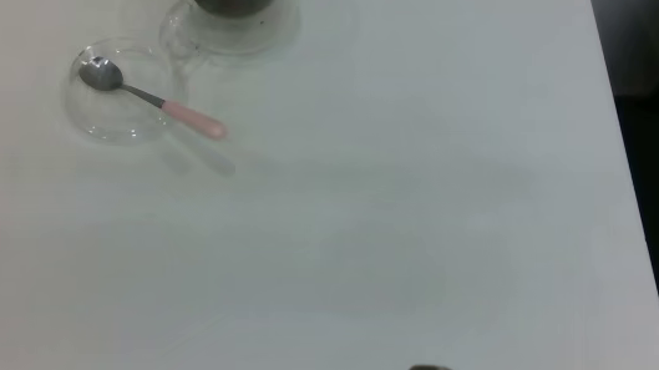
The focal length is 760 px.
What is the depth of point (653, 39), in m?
1.082
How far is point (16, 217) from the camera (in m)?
0.500
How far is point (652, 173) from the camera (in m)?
0.921
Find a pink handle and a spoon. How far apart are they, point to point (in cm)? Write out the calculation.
Pink handle: pixel (213, 130), depth ≈ 53.6 cm
Spoon: pixel (100, 74), depth ≈ 55.3 cm
Gap in the image plane ≈ 9.4 cm
Depth gap = 55.3 − 53.6 = 1.7 cm
Straight-line distance = √(gap in the image plane² + depth gap²) = √(9.4² + 1.7²) = 9.6 cm
